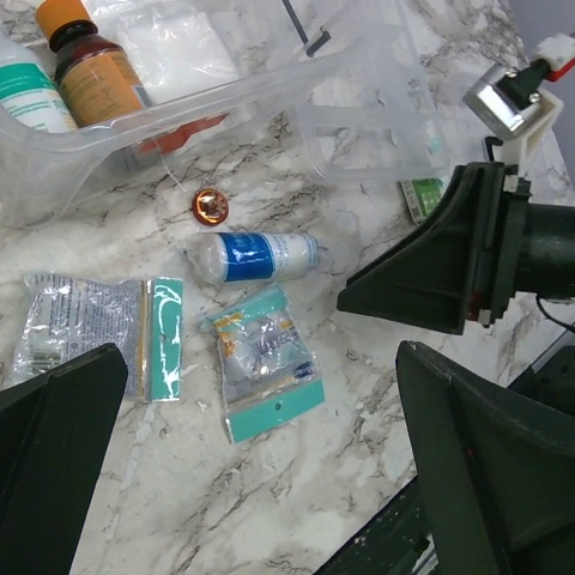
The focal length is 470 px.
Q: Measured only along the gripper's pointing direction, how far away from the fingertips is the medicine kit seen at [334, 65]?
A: It's 17.9 cm.
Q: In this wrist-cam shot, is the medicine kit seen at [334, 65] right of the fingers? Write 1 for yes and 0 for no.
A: 1
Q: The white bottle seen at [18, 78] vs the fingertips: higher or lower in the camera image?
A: The white bottle seen at [18, 78] is higher in the camera image.
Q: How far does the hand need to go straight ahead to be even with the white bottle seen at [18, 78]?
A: It's 15.2 cm.
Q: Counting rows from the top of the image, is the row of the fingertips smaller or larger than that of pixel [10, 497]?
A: The row number is smaller for the fingertips.
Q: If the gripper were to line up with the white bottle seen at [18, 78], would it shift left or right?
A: For the white bottle seen at [18, 78], it's left.
